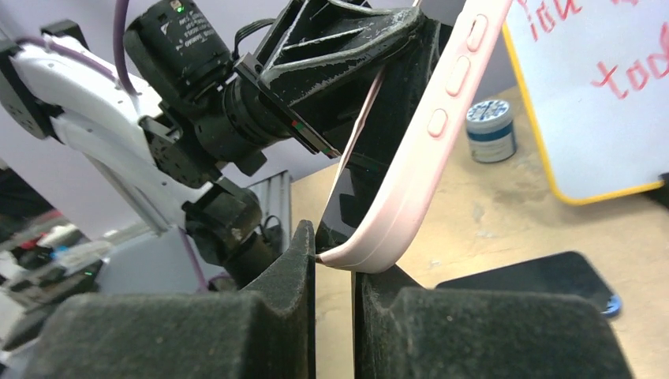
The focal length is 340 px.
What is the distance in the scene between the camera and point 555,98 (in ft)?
1.172

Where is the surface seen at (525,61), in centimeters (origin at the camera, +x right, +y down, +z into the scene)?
(19.9, -14.4, 36.5)

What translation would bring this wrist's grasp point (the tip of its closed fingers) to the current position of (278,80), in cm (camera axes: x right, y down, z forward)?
(-2.9, -7.1, 1.7)

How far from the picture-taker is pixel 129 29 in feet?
0.748

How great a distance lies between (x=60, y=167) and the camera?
81.4 centimetres

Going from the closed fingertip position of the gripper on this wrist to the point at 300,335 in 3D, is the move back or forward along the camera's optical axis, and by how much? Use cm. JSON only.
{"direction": "back", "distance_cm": 8.6}

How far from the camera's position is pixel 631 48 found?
337 mm

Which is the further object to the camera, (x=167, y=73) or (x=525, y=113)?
(x=525, y=113)

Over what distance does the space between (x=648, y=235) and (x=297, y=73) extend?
36.5 cm

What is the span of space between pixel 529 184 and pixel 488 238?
0.340ft

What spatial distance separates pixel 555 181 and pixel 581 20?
0.168 metres

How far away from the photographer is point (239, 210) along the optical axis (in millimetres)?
407

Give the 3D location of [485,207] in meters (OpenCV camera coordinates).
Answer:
(0.184, 0.015, 0.435)

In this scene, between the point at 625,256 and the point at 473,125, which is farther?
the point at 473,125

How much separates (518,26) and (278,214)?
44.7 cm

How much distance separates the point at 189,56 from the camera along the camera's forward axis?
0.764 ft

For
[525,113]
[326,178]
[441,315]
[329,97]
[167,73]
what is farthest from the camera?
[326,178]

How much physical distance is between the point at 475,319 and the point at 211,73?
25.5 cm

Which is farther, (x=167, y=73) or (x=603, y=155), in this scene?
(x=603, y=155)

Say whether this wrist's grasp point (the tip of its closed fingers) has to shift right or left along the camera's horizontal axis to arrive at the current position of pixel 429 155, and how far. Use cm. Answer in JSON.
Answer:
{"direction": "right", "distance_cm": 2.0}

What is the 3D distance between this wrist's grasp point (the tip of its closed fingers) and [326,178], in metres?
0.510

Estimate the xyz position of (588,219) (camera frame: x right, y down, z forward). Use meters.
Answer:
(0.265, 0.025, 0.362)

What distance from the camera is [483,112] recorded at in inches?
18.87

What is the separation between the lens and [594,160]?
0.348 meters

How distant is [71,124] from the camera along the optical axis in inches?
15.42

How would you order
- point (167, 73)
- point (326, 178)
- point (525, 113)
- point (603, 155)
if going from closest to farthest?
point (167, 73)
point (603, 155)
point (525, 113)
point (326, 178)

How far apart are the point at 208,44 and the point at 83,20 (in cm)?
51.9
